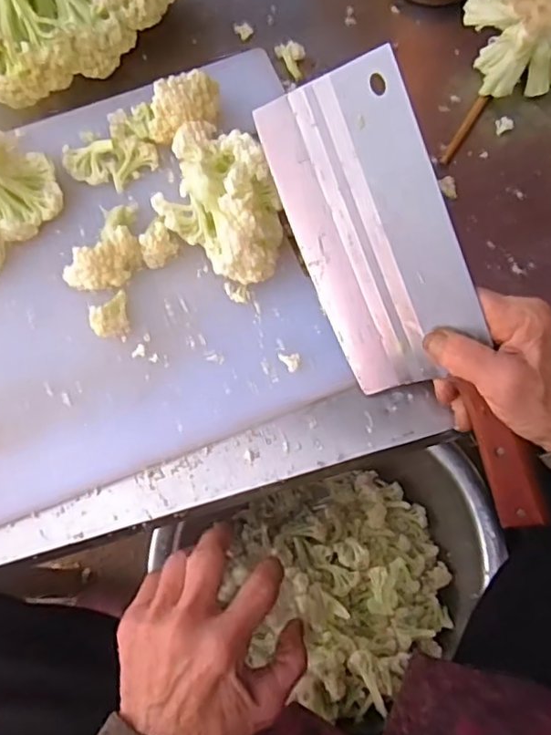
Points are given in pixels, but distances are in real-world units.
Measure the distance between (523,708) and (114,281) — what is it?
39.2cm

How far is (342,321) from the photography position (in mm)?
388

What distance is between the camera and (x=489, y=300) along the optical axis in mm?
342

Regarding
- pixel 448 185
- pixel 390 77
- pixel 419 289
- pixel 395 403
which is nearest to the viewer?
pixel 390 77

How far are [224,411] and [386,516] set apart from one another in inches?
20.63

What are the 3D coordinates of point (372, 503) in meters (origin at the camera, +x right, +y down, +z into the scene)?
(0.134, 0.186, 0.846)

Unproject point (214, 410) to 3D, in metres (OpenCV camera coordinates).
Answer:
(-0.039, 0.028, 0.407)

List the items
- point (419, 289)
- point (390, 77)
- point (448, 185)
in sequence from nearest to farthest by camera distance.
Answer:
point (390, 77) < point (419, 289) < point (448, 185)

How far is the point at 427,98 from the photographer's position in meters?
0.509

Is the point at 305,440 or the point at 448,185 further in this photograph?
the point at 448,185

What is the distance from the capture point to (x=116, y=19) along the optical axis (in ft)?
1.622

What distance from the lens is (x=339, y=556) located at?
2.604 feet

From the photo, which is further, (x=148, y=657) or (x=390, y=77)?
(x=148, y=657)

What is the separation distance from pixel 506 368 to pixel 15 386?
0.320 meters

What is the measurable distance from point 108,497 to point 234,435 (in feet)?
0.294

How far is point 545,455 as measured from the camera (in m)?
0.367

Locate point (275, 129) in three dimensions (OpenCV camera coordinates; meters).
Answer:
(0.000, -0.140, 0.353)

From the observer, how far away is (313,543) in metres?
0.822

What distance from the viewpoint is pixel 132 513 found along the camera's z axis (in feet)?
1.329

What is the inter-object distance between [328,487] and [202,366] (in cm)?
52.9

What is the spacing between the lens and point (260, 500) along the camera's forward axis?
0.891 m

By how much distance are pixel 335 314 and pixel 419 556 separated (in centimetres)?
54.5
